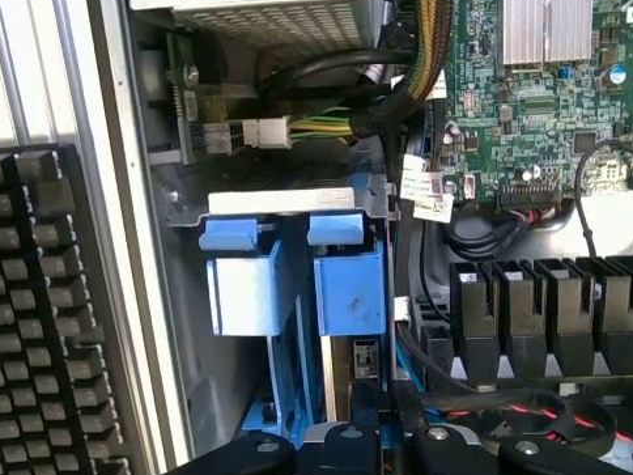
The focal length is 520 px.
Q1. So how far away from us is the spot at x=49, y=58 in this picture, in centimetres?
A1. roughly 31.8 centimetres

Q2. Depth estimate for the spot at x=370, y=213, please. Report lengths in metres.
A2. roughly 0.156 metres

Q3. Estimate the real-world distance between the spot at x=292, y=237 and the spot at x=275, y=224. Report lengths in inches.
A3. roughly 0.4 inches

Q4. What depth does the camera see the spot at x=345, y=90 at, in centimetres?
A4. roughly 27.2 centimetres

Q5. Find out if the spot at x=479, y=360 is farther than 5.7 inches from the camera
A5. yes

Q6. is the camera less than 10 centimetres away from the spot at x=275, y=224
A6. no

